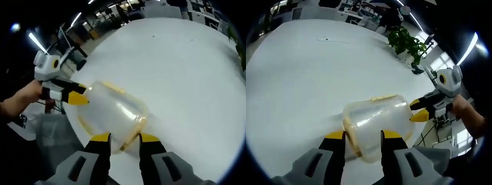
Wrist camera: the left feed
Tell me the distance from the viewpoint to point (95, 38).
A) 389.4 cm
B) 109.1 cm
C) 206.1 cm
A

From this vantage point, how far off is the white table at (184, 69)?
A) 11.7 cm
B) 7.1 cm
C) 19.3 cm
D) 4.3 cm
C

What's the camera's distance to point (144, 111)?
A) 11.0 cm
B) 33.3 cm
C) 19.1 cm
D) 57.9 cm
C

Who's farther from the camera here, point (127, 156) or point (184, 60)?
A) point (127, 156)
B) point (184, 60)
B

